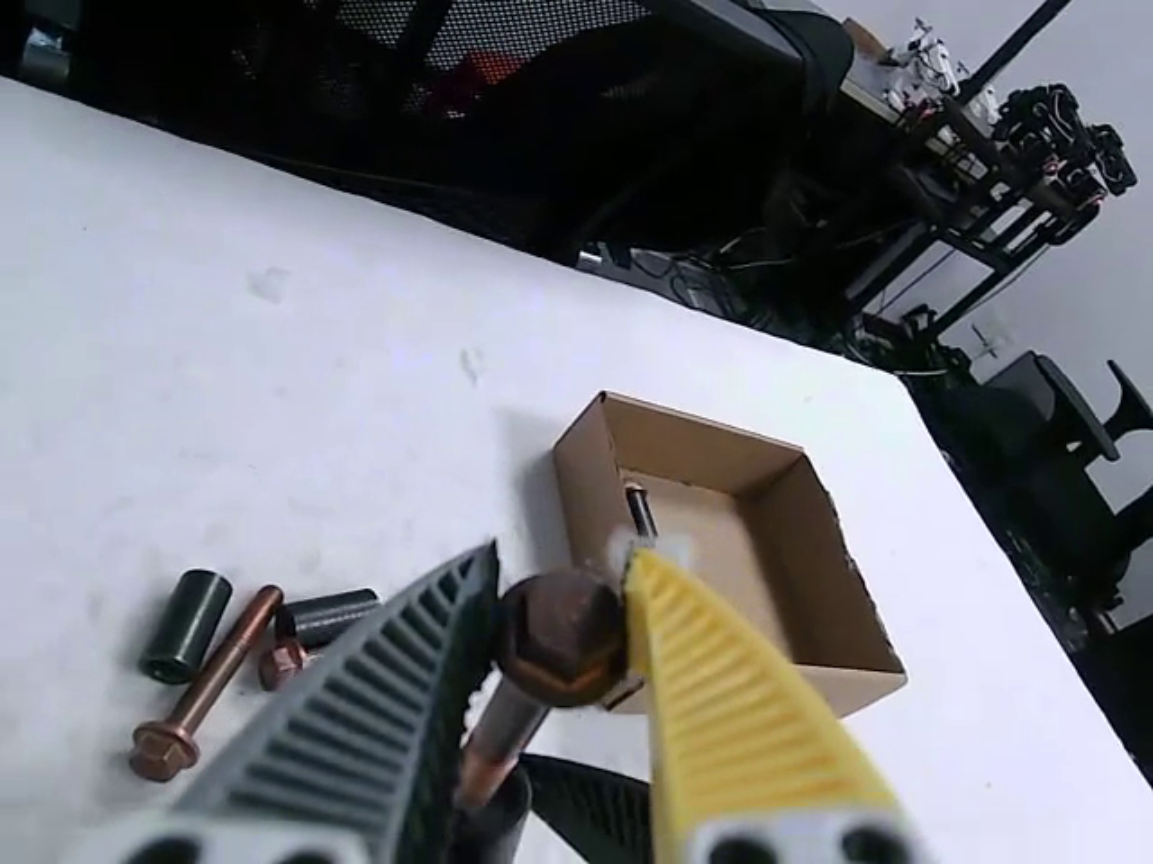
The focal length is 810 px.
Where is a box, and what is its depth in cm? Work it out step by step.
Position in the image: (694, 427)
Endpoints: (562, 435), (880, 616)
Size in pixels = sqrt((880 - 562)^2 + (616 - 435)^2) = 366 px
True size ≈ 18.9 cm
Depth = focal length * true size / size in pixels = 810 * 18.9 / 366 = 41.8 cm
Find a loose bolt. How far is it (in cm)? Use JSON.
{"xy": [213, 681], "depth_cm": 26.0}
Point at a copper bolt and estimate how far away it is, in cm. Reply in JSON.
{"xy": [561, 634], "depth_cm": 11.3}
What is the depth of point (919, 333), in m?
2.816
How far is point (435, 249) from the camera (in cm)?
49.1
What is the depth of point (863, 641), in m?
0.422
